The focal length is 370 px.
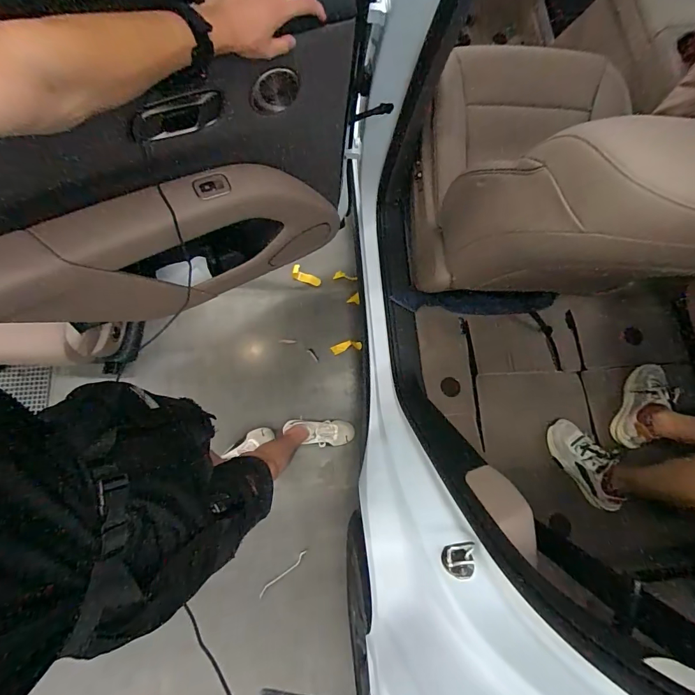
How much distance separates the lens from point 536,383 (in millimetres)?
1147

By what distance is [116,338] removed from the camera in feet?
4.169

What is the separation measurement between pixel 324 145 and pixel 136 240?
1.642 feet

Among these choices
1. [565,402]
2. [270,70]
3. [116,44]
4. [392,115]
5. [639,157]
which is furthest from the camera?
[565,402]

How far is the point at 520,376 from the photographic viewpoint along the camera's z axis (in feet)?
3.821

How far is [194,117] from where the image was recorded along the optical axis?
0.569 meters

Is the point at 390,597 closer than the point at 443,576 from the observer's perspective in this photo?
No

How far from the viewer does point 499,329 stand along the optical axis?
3.941 ft

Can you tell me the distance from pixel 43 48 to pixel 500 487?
792 mm

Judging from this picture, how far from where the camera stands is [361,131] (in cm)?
104.1

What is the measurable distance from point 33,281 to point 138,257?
0.168 m

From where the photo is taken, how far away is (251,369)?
4.903 ft

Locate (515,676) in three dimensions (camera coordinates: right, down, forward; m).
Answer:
(0.197, 0.386, 0.435)

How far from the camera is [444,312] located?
3.943 feet

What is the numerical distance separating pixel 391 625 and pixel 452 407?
606 mm

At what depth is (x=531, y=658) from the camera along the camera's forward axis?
1.447 ft

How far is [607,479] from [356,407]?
803 millimetres

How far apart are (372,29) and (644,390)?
116.4cm

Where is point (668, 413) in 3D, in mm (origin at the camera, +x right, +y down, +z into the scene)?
(878, 181, 1019)

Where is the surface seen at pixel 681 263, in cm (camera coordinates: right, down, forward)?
(77.5, -19.4, 86.5)

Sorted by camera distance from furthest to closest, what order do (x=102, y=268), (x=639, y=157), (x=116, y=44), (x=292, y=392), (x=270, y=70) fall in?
1. (x=292, y=392)
2. (x=102, y=268)
3. (x=270, y=70)
4. (x=639, y=157)
5. (x=116, y=44)

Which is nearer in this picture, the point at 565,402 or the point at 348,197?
the point at 565,402

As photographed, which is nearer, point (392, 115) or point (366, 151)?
point (392, 115)
